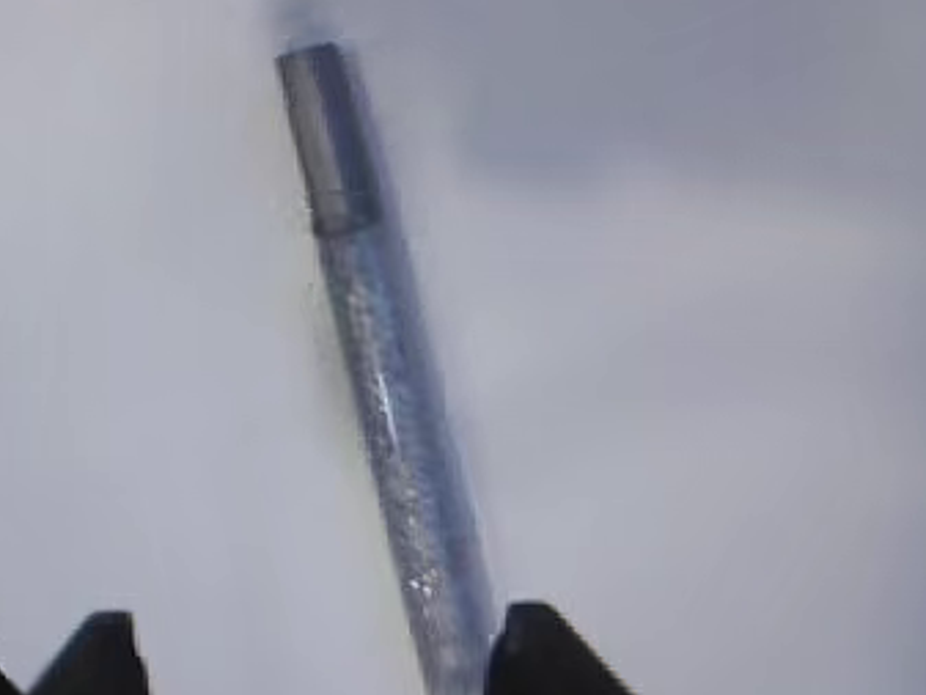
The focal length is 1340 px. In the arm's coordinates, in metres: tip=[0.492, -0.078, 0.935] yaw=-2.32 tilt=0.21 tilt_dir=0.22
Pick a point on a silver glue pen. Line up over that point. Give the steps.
Silver glue pen: at (432, 537)
Going straight down, the gripper lands at: (417, 271)
Error right in the picture ~ 0.005 m
Error up in the picture ~ -0.048 m
Picture right, in the arm's axes = (cos(yaw), sin(yaw)) = (cos(-2.32), sin(-2.32)) = (-0.681, -0.732)
Picture up, in the arm's axes = (-sin(yaw), cos(yaw)) = (0.732, -0.681)
Move = error right * picture right + error up * picture up = 0.005 * (-0.681, -0.732) + (-0.048) * (0.732, -0.681) = (-0.039, 0.029) m
Goal = tip + move = (0.492, -0.078) + (-0.039, 0.029) = (0.453, -0.049) m
Distance to move = sqrt((-0.039)**2 + 0.029**2) = 0.049 m
Already lined up (within 0.02 m)? 0.049 >= 0.02, so no
